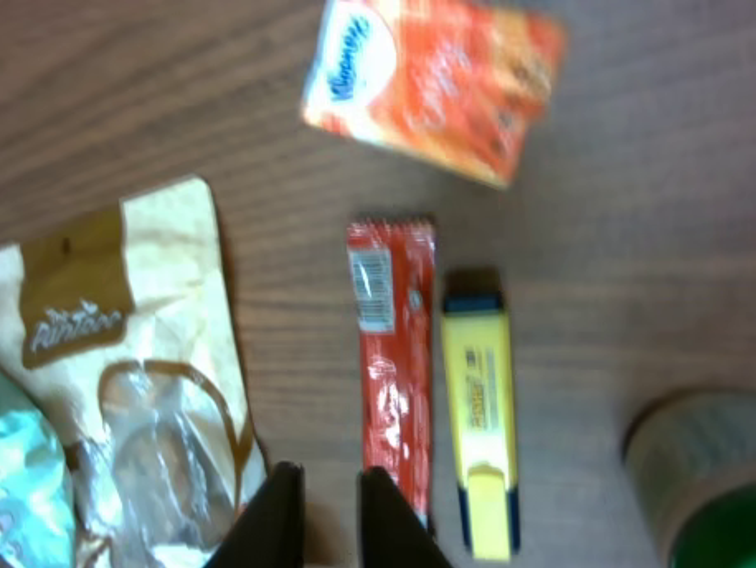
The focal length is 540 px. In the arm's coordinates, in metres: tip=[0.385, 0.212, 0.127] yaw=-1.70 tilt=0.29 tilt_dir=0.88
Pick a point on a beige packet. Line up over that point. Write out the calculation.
Beige packet: pixel (99, 296)
Spot straight below the gripper: (414, 300)
Offset right in the image ~ -0.141 m
Offset up in the image ~ -0.007 m
Image right, in the arm's axes = (cos(yaw), sin(yaw)) = (cos(-1.70), sin(-1.70)) = (-0.129, -0.992)
Image up, in the arm's axes = (-sin(yaw), cos(yaw)) = (0.992, -0.129)
Move = offset right * image right + offset up * image up = -0.141 * (-0.129, -0.992) + (-0.007) * (0.992, -0.129) = (0.011, 0.141) m
Target = tip + move = (0.385, 0.212) + (0.011, 0.141) = (0.396, 0.353) m
Length of the move = sqrt(0.011**2 + 0.141**2) = 0.141 m
Lined up already (within 0.02 m)? 0.141 >= 0.02, so no
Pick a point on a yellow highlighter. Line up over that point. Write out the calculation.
Yellow highlighter: pixel (477, 357)
Spot straight below the gripper: (414, 300)
Offset right in the image ~ 0.026 m
Offset up in the image ~ -0.020 m
Image right, in the arm's axes = (cos(yaw), sin(yaw)) = (cos(-1.70), sin(-1.70)) = (-0.129, -0.992)
Image up, in the arm's axes = (-sin(yaw), cos(yaw)) = (0.992, -0.129)
Move = offset right * image right + offset up * image up = 0.026 * (-0.129, -0.992) + (-0.020) * (0.992, -0.129) = (-0.023, -0.023) m
Target = tip + move = (0.385, 0.212) + (-0.023, -0.023) = (0.362, 0.189) m
Length of the move = sqrt((-0.023)**2 + (-0.023)**2) = 0.033 m
Lined up already (within 0.02 m)? 0.033 >= 0.02, so no
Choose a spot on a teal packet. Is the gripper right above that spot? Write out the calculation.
Teal packet: pixel (22, 484)
Spot straight below the gripper: (414, 300)
Offset right in the image ~ -0.173 m
Offset up in the image ~ -0.092 m
Image right, in the arm's axes = (cos(yaw), sin(yaw)) = (cos(-1.70), sin(-1.70)) = (-0.129, -0.992)
Image up, in the arm's axes = (-sin(yaw), cos(yaw)) = (0.992, -0.129)
Move = offset right * image right + offset up * image up = -0.173 * (-0.129, -0.992) + (-0.092) * (0.992, -0.129) = (-0.069, 0.183) m
Target = tip + move = (0.385, 0.212) + (-0.069, 0.183) = (0.316, 0.395) m
Length of the move = sqrt((-0.069)**2 + 0.183**2) = 0.196 m
Lined up (within 0.02 m)? 0.196 >= 0.02, so no
